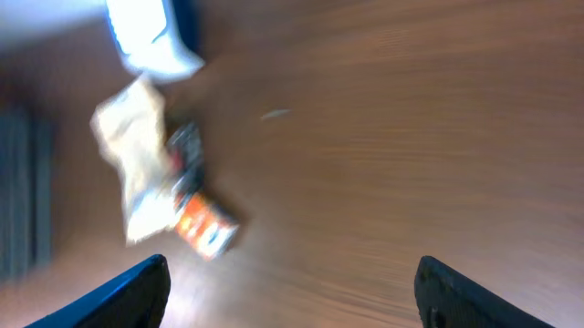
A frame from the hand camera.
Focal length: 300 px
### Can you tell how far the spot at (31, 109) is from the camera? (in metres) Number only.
0.687

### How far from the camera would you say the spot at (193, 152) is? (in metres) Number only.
0.420

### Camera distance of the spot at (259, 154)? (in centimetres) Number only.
38.2

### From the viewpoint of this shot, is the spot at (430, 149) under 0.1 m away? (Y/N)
N

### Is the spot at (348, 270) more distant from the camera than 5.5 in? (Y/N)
Y

